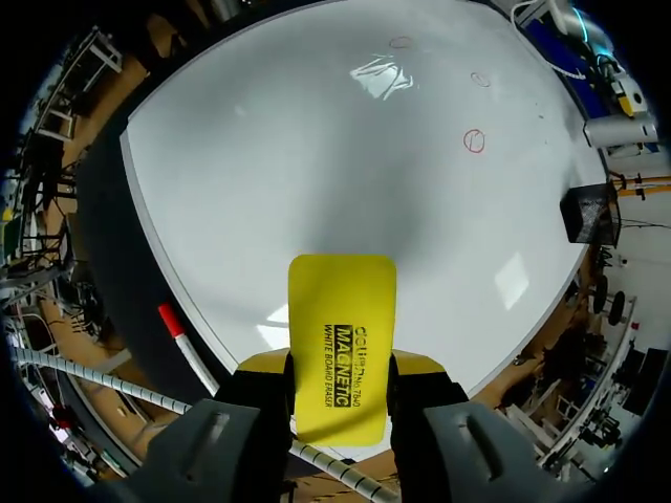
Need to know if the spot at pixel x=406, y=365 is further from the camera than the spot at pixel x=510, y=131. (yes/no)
No.

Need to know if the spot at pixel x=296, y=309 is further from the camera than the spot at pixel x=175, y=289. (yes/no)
No.

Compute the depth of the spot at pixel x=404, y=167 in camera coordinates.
From the lens, the spot at pixel x=404, y=167 is about 18.5 cm away.

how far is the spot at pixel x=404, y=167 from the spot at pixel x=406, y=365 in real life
The estimated distance from the spot at pixel x=404, y=167 to the spot at pixel x=406, y=365 is 16.6 cm.

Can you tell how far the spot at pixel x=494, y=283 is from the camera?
Looking through the camera, the spot at pixel x=494, y=283 is about 19.8 cm away.

